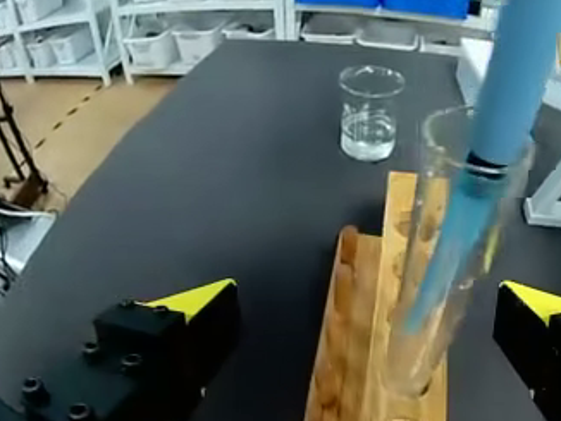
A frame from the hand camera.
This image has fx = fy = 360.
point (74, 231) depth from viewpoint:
0.335 m
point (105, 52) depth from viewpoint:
2.280 m
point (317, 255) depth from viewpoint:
0.295 m
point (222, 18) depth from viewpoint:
2.045 m
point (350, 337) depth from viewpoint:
0.221 m
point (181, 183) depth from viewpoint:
0.372 m
